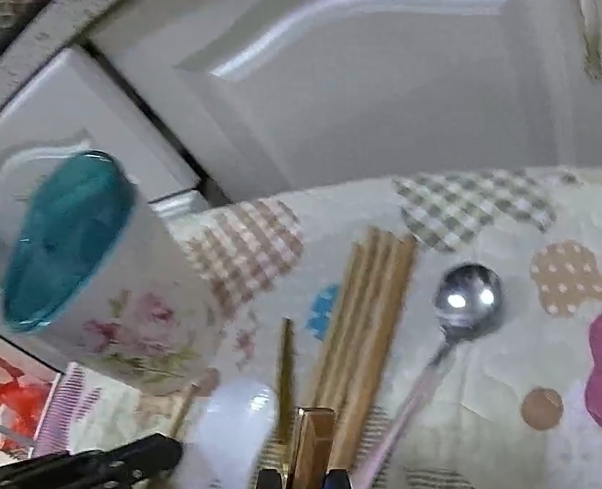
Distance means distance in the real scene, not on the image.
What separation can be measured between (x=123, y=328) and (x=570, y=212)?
27.4cm

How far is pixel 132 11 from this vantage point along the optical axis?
0.343 m

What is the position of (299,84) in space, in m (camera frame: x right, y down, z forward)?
(-0.001, -0.147, 0.386)

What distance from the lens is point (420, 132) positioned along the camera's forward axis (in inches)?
15.44

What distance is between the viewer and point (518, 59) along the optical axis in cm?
30.6

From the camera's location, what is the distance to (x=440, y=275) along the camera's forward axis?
0.253 metres

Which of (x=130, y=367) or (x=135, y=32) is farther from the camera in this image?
(x=135, y=32)

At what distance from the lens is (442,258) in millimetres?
260

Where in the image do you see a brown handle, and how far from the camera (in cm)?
(306, 473), 9.9 cm

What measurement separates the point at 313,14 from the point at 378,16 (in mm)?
50

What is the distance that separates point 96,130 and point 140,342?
0.299 m

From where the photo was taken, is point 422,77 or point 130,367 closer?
point 130,367

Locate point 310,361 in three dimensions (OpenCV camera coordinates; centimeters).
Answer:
(0.6, 6.8, 25.2)

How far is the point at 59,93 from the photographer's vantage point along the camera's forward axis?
0.401m

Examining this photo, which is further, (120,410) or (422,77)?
(422,77)

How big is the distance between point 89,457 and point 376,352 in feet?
0.596

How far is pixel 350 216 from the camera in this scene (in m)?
0.319

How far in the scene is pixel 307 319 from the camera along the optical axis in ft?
0.903
